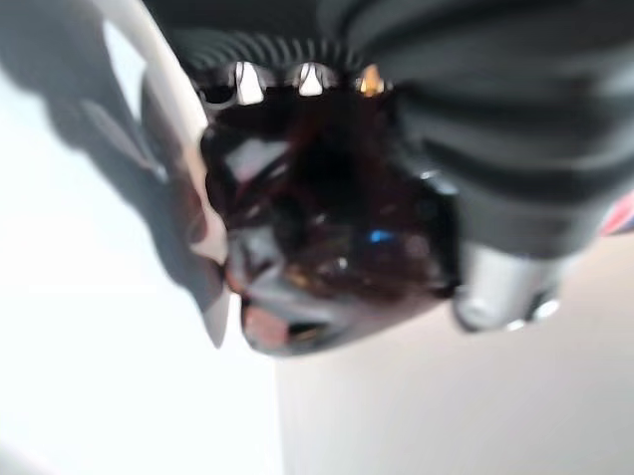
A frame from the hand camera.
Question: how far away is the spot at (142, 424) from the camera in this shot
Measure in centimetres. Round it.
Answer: approximately 9 cm

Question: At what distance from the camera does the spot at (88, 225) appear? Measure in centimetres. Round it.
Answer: approximately 7 cm

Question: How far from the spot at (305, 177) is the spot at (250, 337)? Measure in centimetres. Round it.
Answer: approximately 6 cm

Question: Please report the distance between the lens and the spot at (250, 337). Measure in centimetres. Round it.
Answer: approximately 11 cm

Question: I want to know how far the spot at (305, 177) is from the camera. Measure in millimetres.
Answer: approximately 89 mm

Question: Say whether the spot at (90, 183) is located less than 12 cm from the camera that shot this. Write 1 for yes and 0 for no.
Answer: 1

